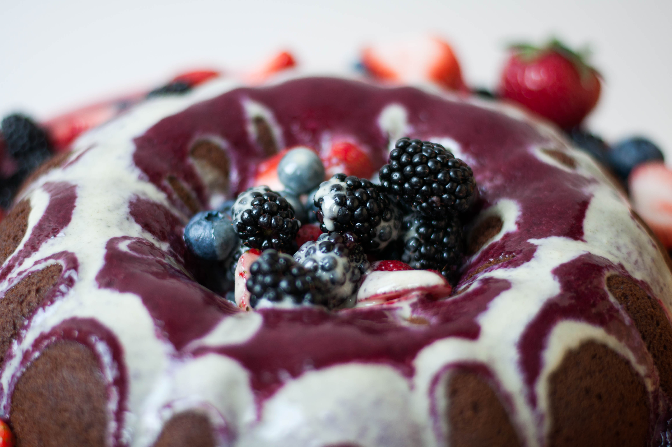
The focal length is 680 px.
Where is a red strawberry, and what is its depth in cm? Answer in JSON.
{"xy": [552, 82], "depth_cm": 24.2}
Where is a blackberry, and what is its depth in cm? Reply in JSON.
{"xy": [428, 178], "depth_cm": 14.6}
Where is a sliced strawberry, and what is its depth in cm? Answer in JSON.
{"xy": [415, 62], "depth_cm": 24.5}
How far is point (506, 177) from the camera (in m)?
0.164
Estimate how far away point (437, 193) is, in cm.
14.6
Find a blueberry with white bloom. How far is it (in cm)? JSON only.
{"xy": [211, 236], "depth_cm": 15.1}
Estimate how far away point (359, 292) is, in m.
0.143
